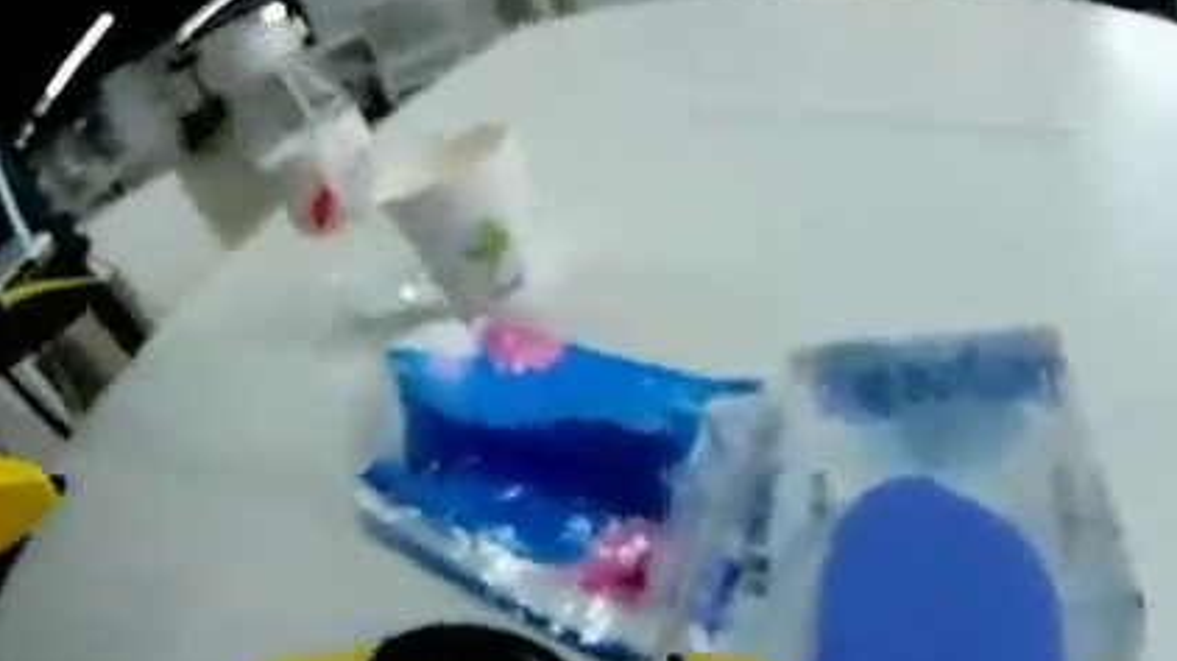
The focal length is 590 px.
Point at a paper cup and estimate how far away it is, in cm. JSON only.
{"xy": [461, 196], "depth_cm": 24.1}
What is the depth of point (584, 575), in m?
0.18
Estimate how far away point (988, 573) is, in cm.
11.5
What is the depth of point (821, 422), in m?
0.18
